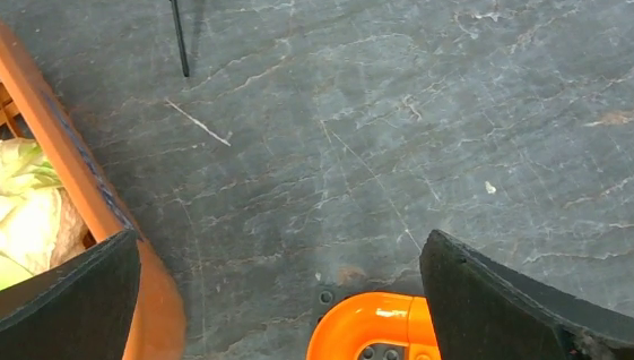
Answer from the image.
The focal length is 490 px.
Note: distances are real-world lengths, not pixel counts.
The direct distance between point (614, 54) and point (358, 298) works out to 28.7 cm.
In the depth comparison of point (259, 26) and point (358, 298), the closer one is point (358, 298).
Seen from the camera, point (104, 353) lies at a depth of 11.5 cm.
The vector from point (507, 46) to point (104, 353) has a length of 38.7 cm.
